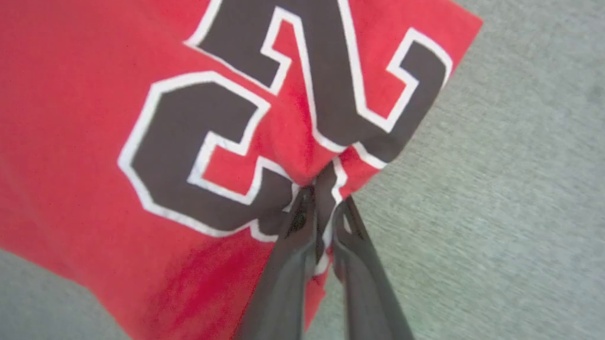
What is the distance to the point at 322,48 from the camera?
9.8 cm

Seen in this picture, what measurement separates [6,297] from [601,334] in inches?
10.27

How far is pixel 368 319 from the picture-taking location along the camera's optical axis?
2.36 inches

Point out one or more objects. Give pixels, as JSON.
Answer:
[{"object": "garment", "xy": [52, 45]}]

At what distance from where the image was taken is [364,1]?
0.096 m

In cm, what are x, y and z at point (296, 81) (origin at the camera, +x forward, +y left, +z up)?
(10.1, 0.2, 3.1)

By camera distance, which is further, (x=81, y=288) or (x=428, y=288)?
(x=81, y=288)

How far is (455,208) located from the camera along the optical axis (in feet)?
0.342

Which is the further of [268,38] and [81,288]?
[81,288]

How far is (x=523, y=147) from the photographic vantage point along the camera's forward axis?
0.332 feet

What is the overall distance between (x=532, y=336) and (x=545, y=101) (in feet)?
0.290

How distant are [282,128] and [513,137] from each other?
0.271ft

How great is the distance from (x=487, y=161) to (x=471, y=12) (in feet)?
0.179

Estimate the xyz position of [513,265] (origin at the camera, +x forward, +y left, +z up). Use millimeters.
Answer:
(104, -78, -35)

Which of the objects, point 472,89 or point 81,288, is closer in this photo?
point 472,89

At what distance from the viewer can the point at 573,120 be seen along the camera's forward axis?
0.326 ft

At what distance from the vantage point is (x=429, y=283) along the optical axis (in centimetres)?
10.7

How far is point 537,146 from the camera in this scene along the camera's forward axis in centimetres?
10.1
